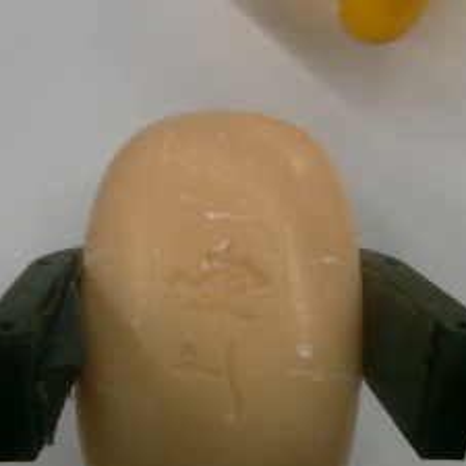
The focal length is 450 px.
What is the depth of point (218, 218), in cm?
8.0
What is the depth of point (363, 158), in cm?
16.0
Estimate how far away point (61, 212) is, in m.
0.159
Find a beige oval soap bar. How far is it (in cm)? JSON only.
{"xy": [222, 276], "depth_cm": 7.9}
